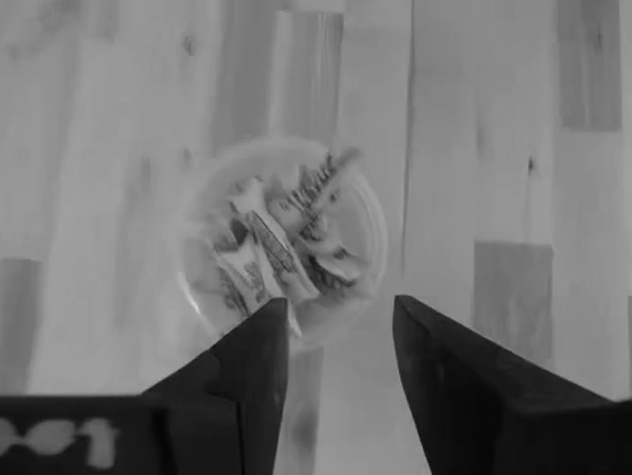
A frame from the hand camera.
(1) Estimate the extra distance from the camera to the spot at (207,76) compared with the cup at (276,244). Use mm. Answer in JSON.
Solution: {"answer_mm": 89}
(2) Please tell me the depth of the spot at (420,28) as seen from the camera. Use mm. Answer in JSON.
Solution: {"answer_mm": 282}
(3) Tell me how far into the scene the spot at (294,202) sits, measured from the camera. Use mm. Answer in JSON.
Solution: {"answer_mm": 197}
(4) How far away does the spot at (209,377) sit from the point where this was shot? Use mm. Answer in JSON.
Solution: {"answer_mm": 65}
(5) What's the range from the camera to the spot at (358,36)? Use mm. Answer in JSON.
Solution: {"answer_mm": 282}
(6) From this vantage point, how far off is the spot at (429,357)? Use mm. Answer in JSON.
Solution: {"answer_mm": 83}
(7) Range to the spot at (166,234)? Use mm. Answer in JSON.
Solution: {"answer_mm": 264}
